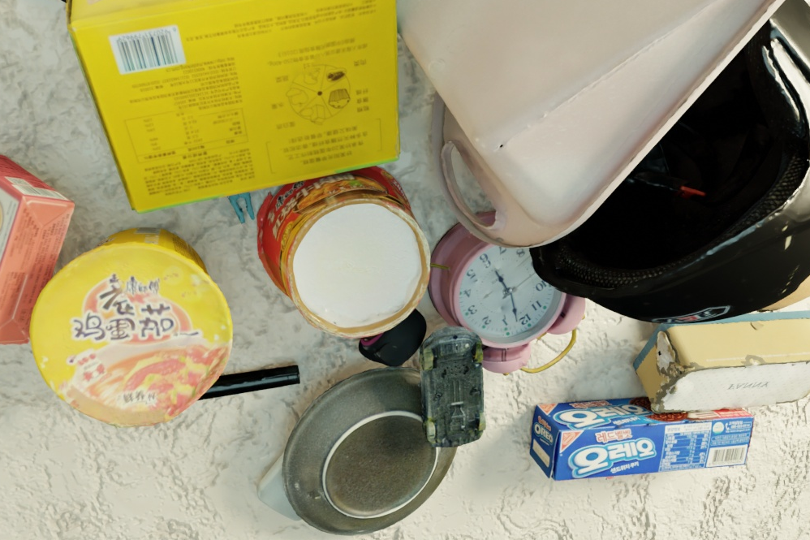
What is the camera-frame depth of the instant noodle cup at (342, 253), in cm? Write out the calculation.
Edges: (257, 252), (428, 252)
Actual size across the view ≈ 13.7 cm
Size in pixels = 428 - 257 = 171 px
Focal length ≈ 740 px
Distance = focal length × actual size / size in pixels = 740 × 13.7 / 171 = 59.3 cm
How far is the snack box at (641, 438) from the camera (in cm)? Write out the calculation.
Edges: (530, 444), (752, 427)
Actual size across the view ≈ 21.6 cm
Size in pixels = √((752 - 530)² + (444 - 427)²) = 223 px
Distance = focal length × actual size / size in pixels = 740 × 21.6 / 223 = 71.7 cm
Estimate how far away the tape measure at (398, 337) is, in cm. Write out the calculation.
Edges: (362, 354), (425, 319)
Actual size across the view ≈ 6.3 cm
Size in pixels = √((425 - 362)² + (354 - 319)²) = 72 px
Distance = focal length × actual size / size in pixels = 740 × 6.3 / 72 = 64.8 cm
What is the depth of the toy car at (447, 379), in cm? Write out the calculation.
Edges: (450, 326), (453, 447)
Actual size across the view ≈ 10.4 cm
Size in pixels = √((453 - 450)² + (447 - 326)²) = 121 px
Distance = focal length × actual size / size in pixels = 740 × 10.4 / 121 = 63.6 cm
